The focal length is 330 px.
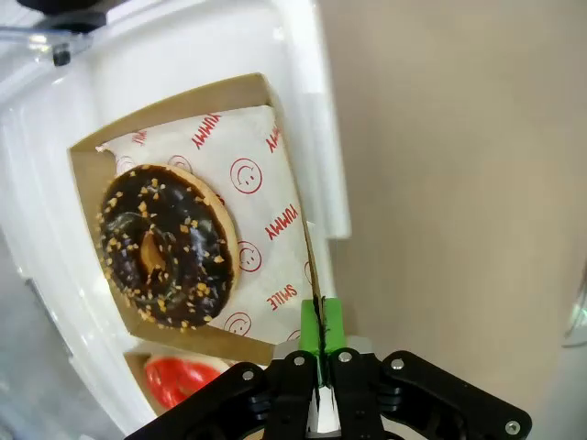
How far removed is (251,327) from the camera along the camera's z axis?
0.177 meters

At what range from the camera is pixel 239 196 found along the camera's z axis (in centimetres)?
15.3

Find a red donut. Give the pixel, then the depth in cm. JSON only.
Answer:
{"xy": [179, 383], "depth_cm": 25.7}

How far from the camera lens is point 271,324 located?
17.2cm

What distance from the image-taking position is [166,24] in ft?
0.572

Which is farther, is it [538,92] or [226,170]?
[538,92]

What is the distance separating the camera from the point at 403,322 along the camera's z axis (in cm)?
26.4

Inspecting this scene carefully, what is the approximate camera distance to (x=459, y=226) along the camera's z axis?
23.0cm

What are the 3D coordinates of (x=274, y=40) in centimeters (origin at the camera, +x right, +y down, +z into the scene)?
(-1.1, -11.2, 18.2)

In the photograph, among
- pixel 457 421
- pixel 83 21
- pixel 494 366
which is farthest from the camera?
pixel 494 366

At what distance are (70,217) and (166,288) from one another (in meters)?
0.152

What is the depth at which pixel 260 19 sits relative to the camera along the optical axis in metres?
0.177

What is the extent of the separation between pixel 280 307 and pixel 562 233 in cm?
25.4

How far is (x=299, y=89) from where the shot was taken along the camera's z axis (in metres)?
0.183

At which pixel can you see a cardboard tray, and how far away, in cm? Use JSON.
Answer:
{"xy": [175, 102], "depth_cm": 14.2}

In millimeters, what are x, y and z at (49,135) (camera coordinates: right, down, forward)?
(-196, -72, 211)

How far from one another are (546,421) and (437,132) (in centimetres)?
48.1

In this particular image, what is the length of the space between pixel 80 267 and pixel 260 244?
20.5cm

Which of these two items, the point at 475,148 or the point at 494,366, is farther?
the point at 494,366
